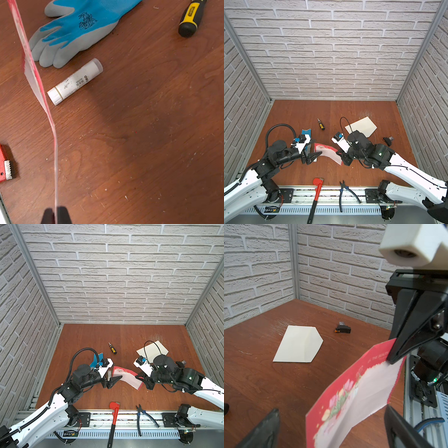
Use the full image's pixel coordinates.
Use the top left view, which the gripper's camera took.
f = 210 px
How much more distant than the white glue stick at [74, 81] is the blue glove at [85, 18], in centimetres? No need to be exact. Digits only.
5
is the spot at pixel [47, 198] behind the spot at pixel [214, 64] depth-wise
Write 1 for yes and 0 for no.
0
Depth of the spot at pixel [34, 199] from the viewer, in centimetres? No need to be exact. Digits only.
30
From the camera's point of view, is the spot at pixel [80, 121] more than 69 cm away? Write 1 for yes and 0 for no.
0
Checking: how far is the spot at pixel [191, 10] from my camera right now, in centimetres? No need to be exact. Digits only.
38
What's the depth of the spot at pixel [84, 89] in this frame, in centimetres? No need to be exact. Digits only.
35
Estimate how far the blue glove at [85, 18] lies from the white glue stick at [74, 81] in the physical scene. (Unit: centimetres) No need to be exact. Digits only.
13
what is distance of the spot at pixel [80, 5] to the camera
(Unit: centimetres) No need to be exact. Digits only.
39
